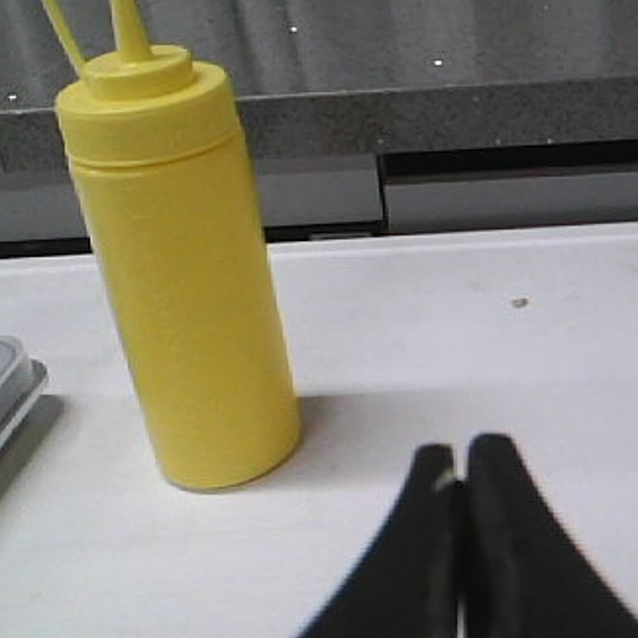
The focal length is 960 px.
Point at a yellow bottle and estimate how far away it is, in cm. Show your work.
Location: (148, 118)
Edge pixels: (84, 212), (250, 165)
Span in the image = sqrt((250 - 84)**2 + (212 - 165)**2) = 173 px
True span ~ 6.1 cm
Depth = focal length * true span / span in the image = 960 * 6.1 / 173 = 33.8 cm
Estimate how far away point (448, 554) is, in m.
0.09
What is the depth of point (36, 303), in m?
0.56
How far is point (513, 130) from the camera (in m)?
0.56
